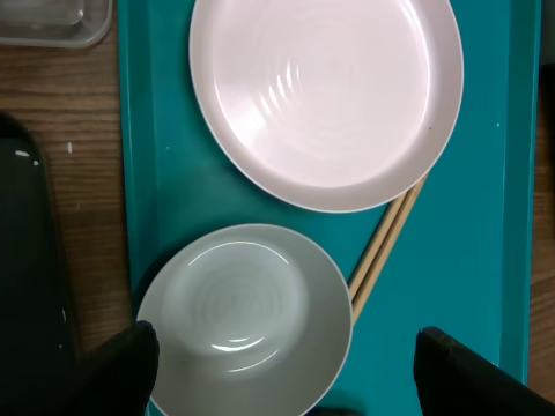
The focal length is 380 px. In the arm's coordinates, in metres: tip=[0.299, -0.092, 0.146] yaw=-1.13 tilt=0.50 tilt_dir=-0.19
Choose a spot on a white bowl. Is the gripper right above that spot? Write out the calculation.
White bowl: pixel (328, 75)
Going straight down, the gripper lands at: (215, 250)
Gap right in the picture: about 0.076 m
Gap up in the picture: about 0.114 m
Picture right, in the arm's axes = (cos(yaw), sin(yaw)) = (cos(-1.13), sin(-1.13)) = (0.427, -0.904)
Picture up, in the arm's axes = (-sin(yaw), cos(yaw)) = (0.904, 0.427)
Move = gap right * picture right + gap up * picture up = 0.076 * (0.427, -0.904) + 0.114 * (0.904, 0.427) = (0.136, -0.020) m
New position = tip + move = (0.299, -0.092) + (0.136, -0.020) = (0.435, -0.112) m
Length of the move = sqrt(0.136^2 + (-0.020)^2) = 0.137 m
Lined up (within 0.02 m)? 0.137 >= 0.02, so no
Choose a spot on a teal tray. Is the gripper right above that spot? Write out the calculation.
Teal tray: pixel (452, 287)
Going straight down, the gripper lands at: (215, 250)
Gap right in the picture: about 0.188 m
Gap up in the picture: about -0.039 m
Picture right, in the arm's axes = (cos(yaw), sin(yaw)) = (cos(-1.13), sin(-1.13)) = (0.427, -0.904)
Picture up, in the arm's axes = (-sin(yaw), cos(yaw)) = (0.904, 0.427)
Move = gap right * picture right + gap up * picture up = 0.188 * (0.427, -0.904) + (-0.039) * (0.904, 0.427) = (0.045, -0.187) m
New position = tip + move = (0.299, -0.092) + (0.045, -0.187) = (0.344, -0.279) m
Length of the move = sqrt(0.045^2 + (-0.187)^2) = 0.192 m
Lined up (within 0.02 m)? 0.192 >= 0.02, so no
